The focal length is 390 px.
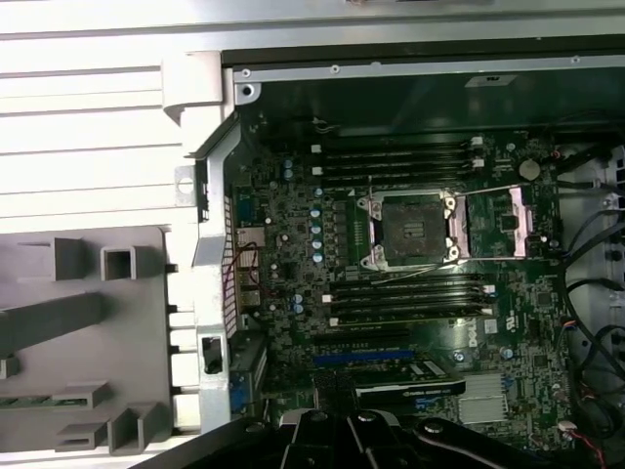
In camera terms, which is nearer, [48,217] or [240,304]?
[240,304]

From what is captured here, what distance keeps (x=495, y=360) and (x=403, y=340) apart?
0.090 metres

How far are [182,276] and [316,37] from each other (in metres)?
0.274

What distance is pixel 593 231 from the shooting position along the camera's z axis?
0.380 m

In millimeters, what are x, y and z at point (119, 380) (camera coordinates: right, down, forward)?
(-183, 136, 369)

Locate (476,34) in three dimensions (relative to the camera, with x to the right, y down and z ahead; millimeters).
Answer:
(170, -210, 395)

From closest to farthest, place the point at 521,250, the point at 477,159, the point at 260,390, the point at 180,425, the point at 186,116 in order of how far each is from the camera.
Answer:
the point at 186,116, the point at 260,390, the point at 521,250, the point at 477,159, the point at 180,425

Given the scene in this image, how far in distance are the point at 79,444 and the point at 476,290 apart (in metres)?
0.385

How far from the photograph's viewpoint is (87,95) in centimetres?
38.3

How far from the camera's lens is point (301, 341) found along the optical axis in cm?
35.9

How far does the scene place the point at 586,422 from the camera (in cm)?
35.6

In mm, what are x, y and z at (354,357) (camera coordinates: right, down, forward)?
(40, 109, 356)

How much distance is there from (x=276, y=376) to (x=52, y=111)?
340 millimetres

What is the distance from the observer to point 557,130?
1.222 feet

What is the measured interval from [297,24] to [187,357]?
0.349 m

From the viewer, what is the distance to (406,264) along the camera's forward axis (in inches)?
14.25

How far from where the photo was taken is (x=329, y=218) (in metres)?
0.362

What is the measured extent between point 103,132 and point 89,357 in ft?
0.721

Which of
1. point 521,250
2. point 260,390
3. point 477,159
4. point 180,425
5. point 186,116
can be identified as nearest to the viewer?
point 186,116

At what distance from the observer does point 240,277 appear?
13.48 inches

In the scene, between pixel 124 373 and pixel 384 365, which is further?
pixel 124 373

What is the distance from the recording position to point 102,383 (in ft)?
1.196

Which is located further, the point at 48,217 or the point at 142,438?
the point at 48,217
